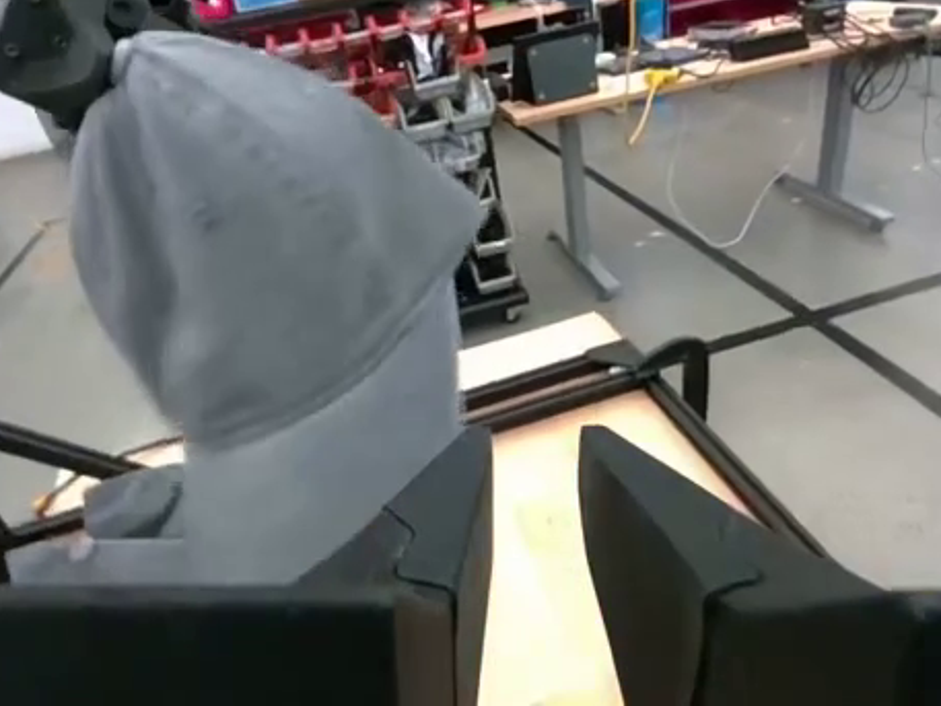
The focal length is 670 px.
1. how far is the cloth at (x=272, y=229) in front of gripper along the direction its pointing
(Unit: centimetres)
about 13.1 cm
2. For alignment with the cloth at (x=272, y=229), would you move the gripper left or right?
left
